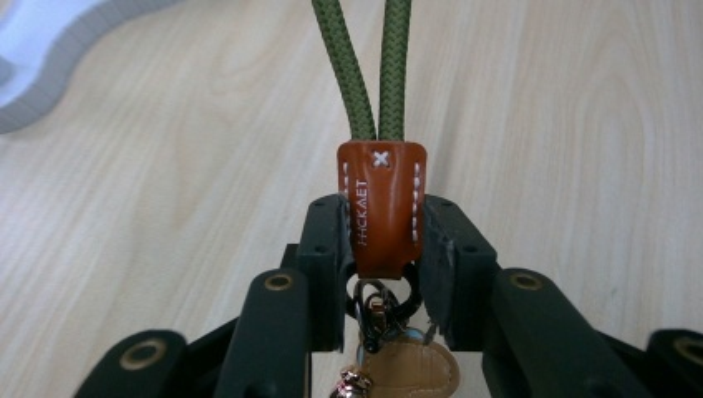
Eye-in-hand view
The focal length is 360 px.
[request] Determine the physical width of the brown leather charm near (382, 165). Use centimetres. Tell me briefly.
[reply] About 2 centimeters, judging by the image.
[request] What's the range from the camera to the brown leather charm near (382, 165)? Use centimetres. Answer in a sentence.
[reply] The depth is 10 centimeters.
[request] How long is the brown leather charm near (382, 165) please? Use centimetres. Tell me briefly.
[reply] close to 4 centimeters
